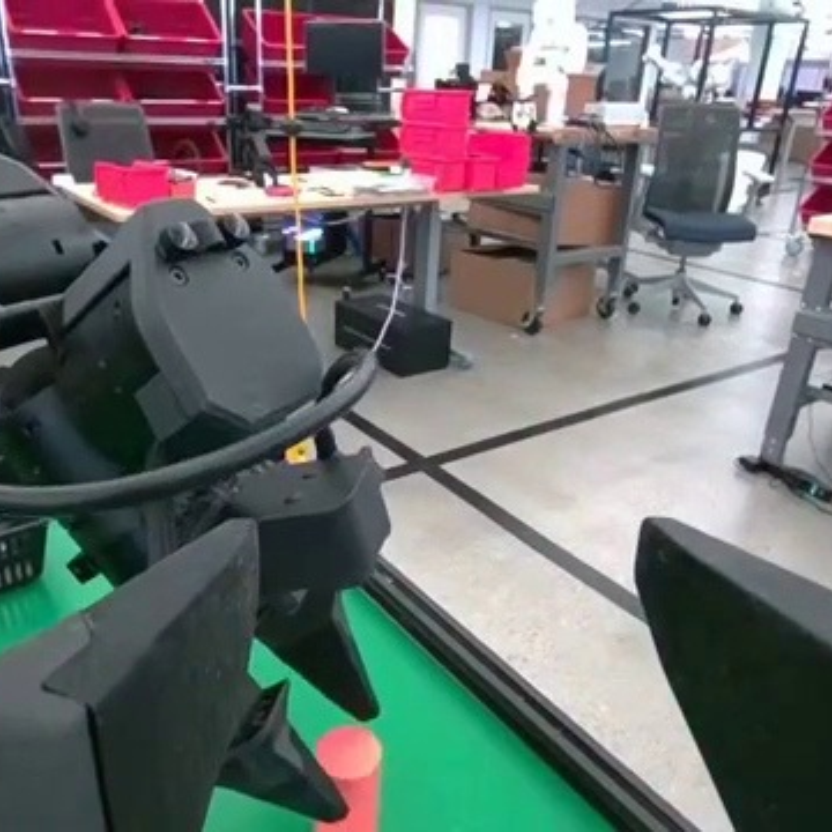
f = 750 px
From the end effector fingertips to the cylinder at pixel (352, 770) it is 250 millimeters.
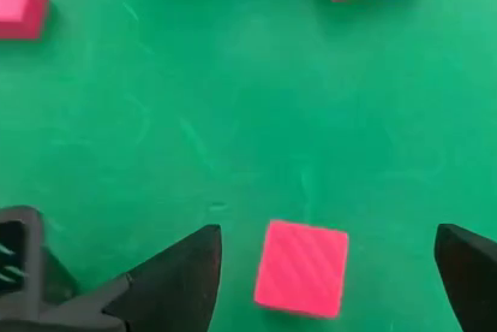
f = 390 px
From the end effector fingertips to the pink-red cube at pixel (304, 268) it is 22 millimeters.
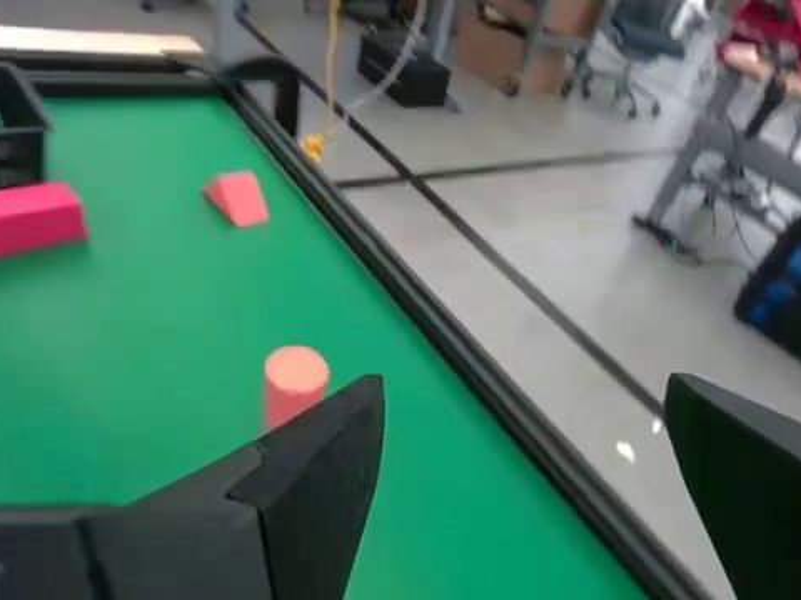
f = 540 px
From the end effector fingertips to the salmon cylinder at pixel (294, 384) it is 182 millimeters.
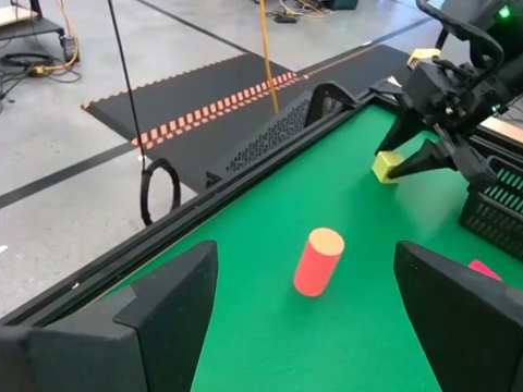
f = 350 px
From the end effector fingertips to the salmon cylinder at pixel (317, 261) it is 183 millimeters.
